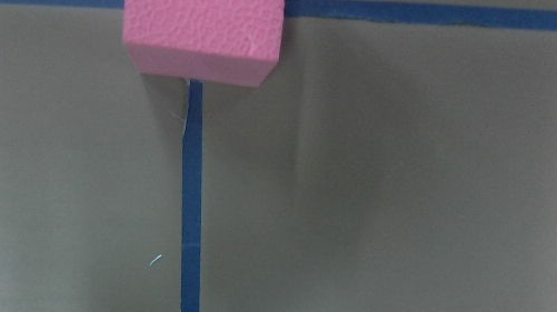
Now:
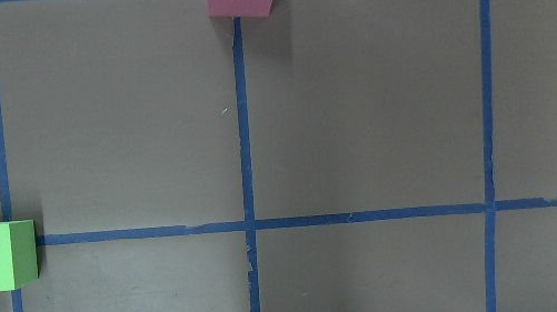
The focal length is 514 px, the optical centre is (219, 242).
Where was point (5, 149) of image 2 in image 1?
out of view
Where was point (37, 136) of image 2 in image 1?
out of view
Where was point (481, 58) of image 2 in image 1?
out of view
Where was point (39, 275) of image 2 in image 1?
out of view
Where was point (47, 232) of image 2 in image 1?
out of view
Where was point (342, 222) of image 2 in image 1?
out of view
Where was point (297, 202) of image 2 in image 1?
out of view
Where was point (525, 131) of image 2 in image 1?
out of view
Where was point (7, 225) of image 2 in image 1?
out of view
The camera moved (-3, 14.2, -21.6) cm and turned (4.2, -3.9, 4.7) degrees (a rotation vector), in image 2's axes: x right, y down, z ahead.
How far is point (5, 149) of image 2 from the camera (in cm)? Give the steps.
Match in image 1: out of view, so can't triangulate
Estimated depth ≈ 50.9 cm
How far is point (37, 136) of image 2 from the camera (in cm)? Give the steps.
Match in image 1: out of view, so can't triangulate
Estimated depth ≈ 50.8 cm
